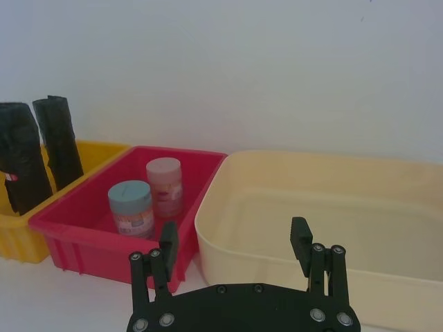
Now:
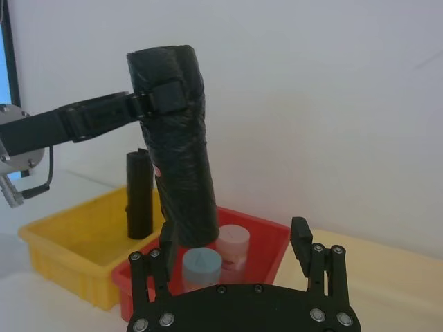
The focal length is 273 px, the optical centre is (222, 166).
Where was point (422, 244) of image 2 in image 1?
[345, 148]
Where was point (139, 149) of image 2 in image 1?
[49, 96]
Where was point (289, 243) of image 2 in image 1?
[221, 165]
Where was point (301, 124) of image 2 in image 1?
[220, 46]
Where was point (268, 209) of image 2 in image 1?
[204, 143]
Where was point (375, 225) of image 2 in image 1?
[303, 139]
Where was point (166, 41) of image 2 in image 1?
out of view
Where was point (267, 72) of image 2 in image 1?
out of view
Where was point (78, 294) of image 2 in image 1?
[2, 255]
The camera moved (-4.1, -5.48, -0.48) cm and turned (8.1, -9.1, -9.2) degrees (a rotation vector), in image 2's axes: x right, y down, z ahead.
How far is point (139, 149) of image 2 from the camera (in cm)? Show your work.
Match in image 1: (49, 96)
Lens distortion: small
Corrected for the turn = (49, 96) rotated by (-8.1, 9.1, 9.2) degrees = (117, 119)
Shift in y = 119 - 149 = -30 px
Pixels from centre = 119 - 166 = -47 px
Depth = (focal length * move down - pixels from centre * move ahead) / shift = (273 * (-5.48) - (-47) * (-0.48)) / (-30) = (-1496.04 - 22.56) / (-30) = -1518.6 / (-30) = 50.6 cm
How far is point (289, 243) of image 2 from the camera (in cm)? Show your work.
Match in image 1: (221, 165)
Lens distortion: small
Corrected for the turn = (221, 165) rotated by (-8.1, 9.1, 9.2) degrees = (262, 207)
Shift in y = 207 - 243 = -36 px
Pixels from centre = 207 - 166 = 41 px
Depth = (focal length * move down - pixels from centre * move ahead) / shift = (273 * (-5.48) - 41 * (-0.48)) / (-36) = (-1496.04 - (-19.68)) / (-36) = -1476.36 / (-36) = 41.0 cm
